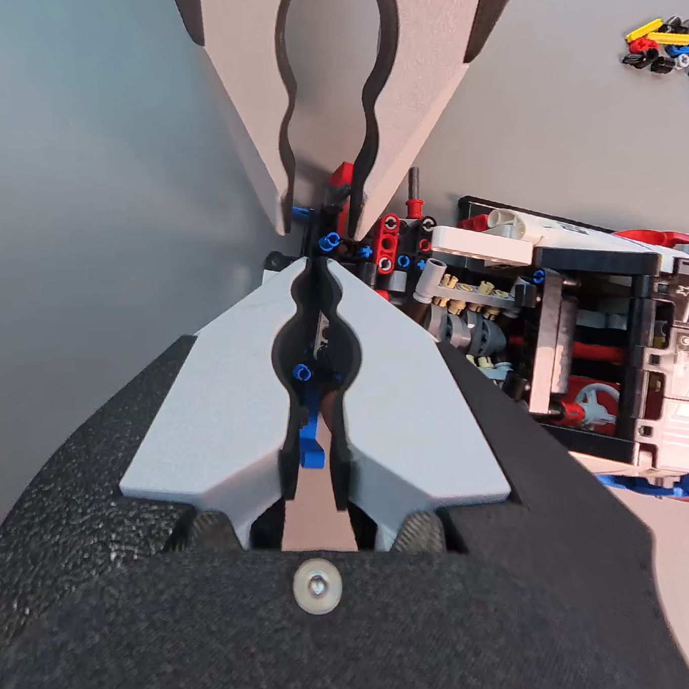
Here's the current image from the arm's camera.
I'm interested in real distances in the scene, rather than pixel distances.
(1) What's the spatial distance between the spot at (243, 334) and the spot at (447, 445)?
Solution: 51 mm
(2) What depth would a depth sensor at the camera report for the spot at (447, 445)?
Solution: 75 mm
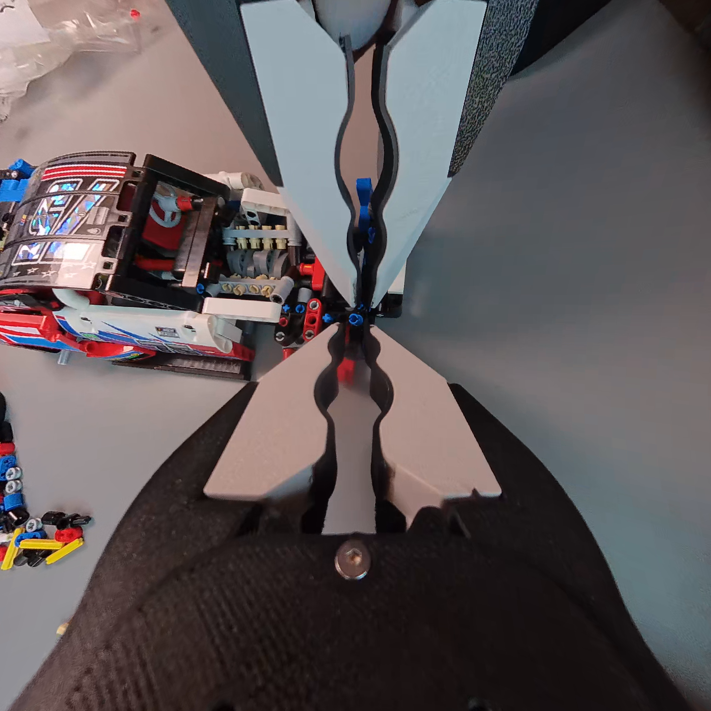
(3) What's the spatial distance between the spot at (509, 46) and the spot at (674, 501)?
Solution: 187 mm
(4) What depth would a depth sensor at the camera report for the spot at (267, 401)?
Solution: 88 mm
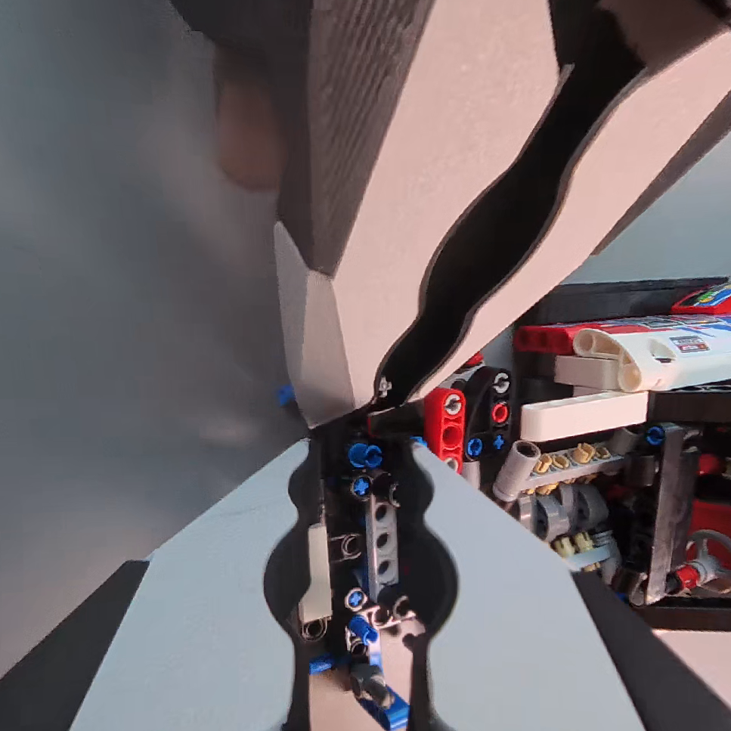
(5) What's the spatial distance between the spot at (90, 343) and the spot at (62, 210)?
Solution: 27 mm
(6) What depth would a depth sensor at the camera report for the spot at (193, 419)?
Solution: 151 mm
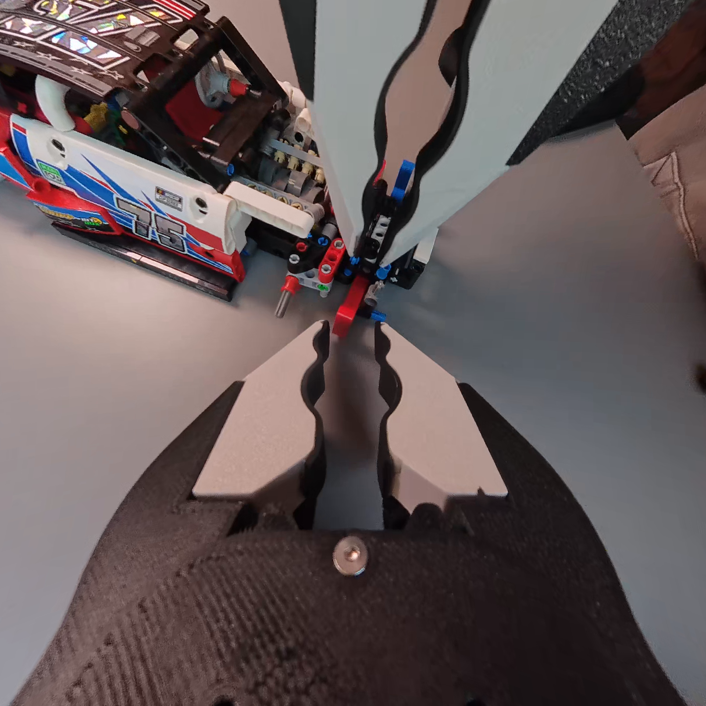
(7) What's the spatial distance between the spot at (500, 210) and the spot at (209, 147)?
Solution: 187 mm
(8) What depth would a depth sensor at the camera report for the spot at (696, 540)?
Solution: 151 mm
